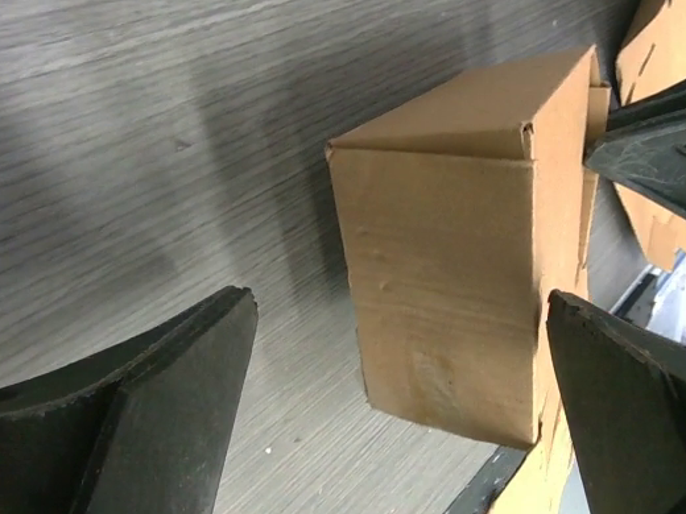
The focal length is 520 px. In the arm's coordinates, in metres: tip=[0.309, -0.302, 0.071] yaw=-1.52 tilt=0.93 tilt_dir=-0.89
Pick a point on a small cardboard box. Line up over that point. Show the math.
Small cardboard box: pixel (465, 191)
Spot straight below the gripper: (351, 276)
Error right in the picture: about 0.011 m
Error up in the picture: about 0.033 m
Picture right, in the arm's axes = (cos(yaw), sin(yaw)) = (cos(-1.52), sin(-1.52)) = (0.051, -0.999)
Picture up, in the arm's axes = (-sin(yaw), cos(yaw)) = (0.999, 0.051)
Move = error right * picture right + error up * picture up = 0.011 * (0.051, -0.999) + 0.033 * (0.999, 0.051) = (0.034, -0.009) m
Goal = tip + move = (0.309, -0.302) + (0.034, -0.009) = (0.343, -0.311) m
Distance to move = sqrt(0.034^2 + (-0.009)^2) = 0.035 m
Lined up before the move (within 0.02 m)? 0.035 >= 0.02, so no
